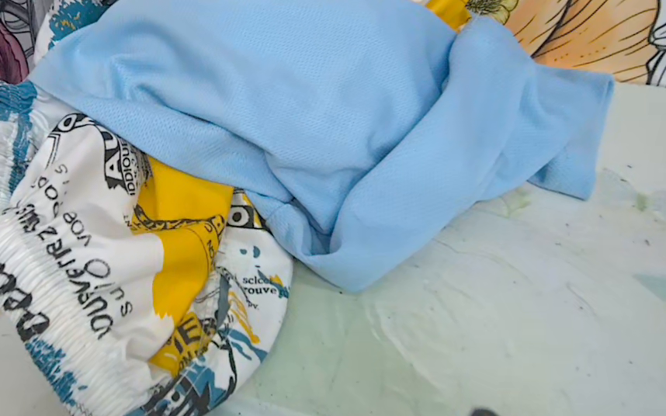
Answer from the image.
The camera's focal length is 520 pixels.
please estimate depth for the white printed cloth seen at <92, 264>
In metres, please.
The camera is 0.176 metres from the white printed cloth seen at <92, 264>.

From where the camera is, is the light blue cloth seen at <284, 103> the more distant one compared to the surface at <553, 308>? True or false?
false

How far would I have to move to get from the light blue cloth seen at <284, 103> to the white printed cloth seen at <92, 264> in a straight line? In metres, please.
About 0.110 metres.

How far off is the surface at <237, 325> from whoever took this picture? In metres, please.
I'd estimate 0.209 metres.

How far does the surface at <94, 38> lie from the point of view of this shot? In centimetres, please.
That's 25.3 centimetres.

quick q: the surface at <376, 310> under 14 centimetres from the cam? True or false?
false

